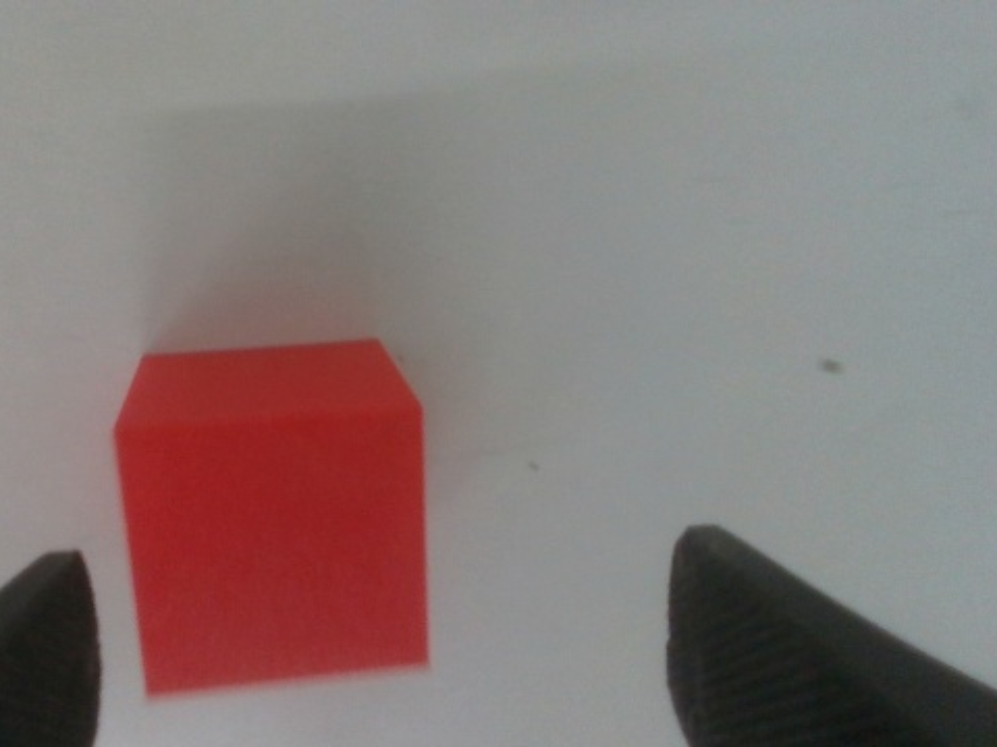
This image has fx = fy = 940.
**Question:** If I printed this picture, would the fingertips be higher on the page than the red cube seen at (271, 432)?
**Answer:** no

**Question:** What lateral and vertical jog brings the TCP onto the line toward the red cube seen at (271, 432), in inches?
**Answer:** 0.7in left, 0.5in up

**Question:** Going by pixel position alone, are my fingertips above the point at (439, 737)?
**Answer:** yes

